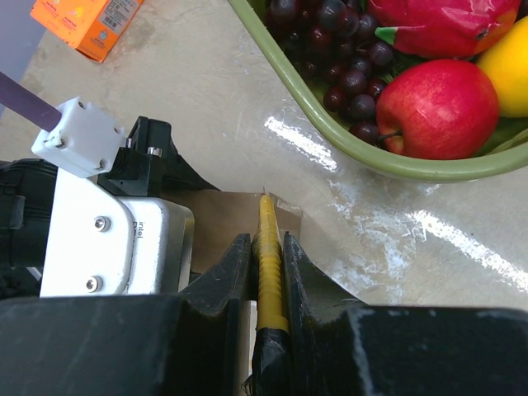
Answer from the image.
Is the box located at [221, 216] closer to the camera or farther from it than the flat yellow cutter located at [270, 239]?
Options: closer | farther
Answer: farther
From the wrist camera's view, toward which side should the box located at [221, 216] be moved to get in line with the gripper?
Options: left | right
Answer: right
